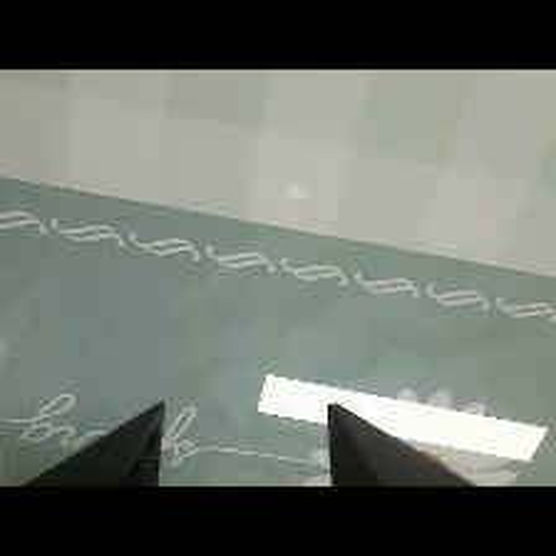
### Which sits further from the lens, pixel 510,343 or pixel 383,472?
pixel 510,343

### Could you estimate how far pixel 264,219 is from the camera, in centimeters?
26.3

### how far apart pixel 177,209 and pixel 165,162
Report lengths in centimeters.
2.2

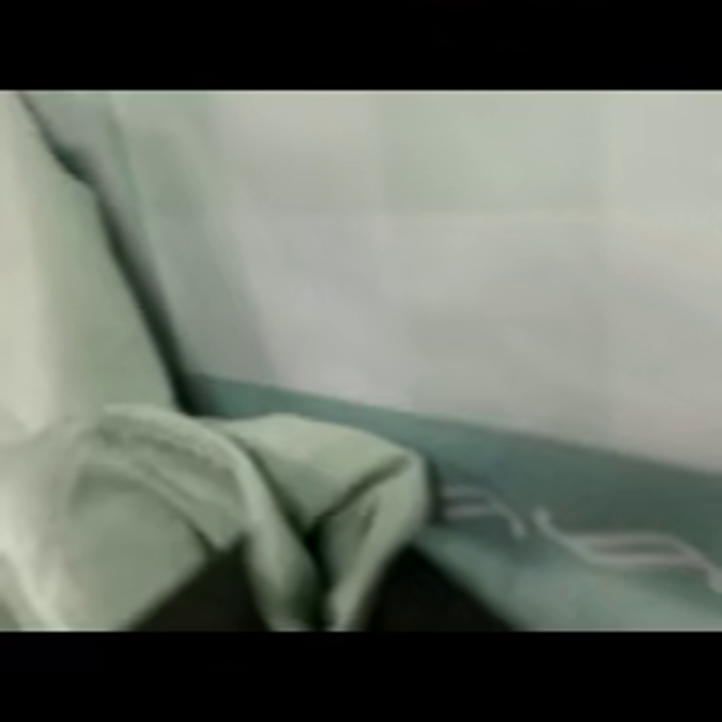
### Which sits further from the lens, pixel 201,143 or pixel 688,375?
pixel 201,143

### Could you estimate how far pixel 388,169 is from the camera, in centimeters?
12.7

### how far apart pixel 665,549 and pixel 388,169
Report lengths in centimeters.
8.0

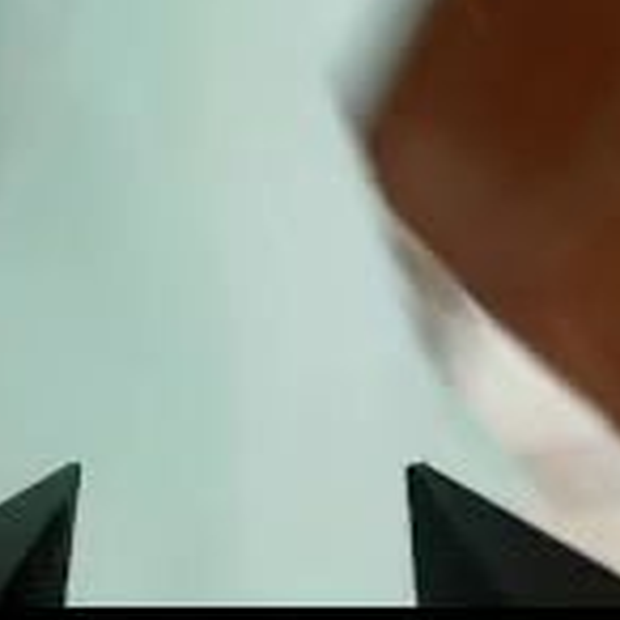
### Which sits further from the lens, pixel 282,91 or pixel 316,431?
pixel 316,431

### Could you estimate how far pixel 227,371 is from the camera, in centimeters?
36.8

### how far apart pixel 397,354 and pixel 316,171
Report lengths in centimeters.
9.2

